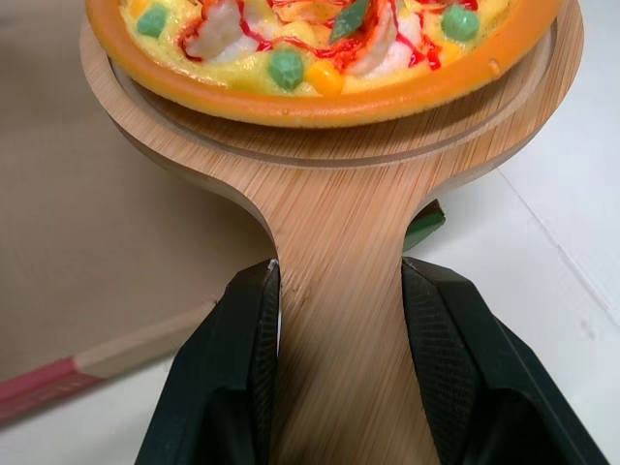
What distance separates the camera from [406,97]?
3.97 inches

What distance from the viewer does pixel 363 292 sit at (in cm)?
9.3

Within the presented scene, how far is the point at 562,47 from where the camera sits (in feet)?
0.425

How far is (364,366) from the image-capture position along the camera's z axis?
0.085 meters

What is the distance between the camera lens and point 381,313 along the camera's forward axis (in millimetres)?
91

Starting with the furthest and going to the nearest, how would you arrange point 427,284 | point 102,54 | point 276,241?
point 102,54 > point 276,241 > point 427,284

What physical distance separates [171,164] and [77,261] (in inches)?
3.79

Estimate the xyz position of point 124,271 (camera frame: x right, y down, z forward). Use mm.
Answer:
(-89, 18, 181)

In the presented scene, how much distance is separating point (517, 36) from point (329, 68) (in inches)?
2.31

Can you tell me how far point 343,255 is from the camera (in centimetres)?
9.7

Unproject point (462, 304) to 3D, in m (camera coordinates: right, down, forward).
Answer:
(0.029, 0.013, 0.070)

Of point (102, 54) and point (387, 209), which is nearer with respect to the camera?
point (387, 209)

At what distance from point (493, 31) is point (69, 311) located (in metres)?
0.199

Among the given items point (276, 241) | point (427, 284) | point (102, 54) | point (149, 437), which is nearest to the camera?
point (149, 437)

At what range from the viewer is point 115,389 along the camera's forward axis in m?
0.158

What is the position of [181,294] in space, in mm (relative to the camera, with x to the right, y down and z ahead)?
(-62, 29, 183)

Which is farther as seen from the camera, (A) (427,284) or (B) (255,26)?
(B) (255,26)

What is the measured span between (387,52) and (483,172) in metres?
0.048

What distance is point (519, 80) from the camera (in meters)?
0.122

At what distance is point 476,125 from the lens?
0.115 metres

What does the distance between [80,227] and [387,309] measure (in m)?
0.163

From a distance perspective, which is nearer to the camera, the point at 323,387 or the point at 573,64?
the point at 323,387

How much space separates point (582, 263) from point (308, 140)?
0.780ft
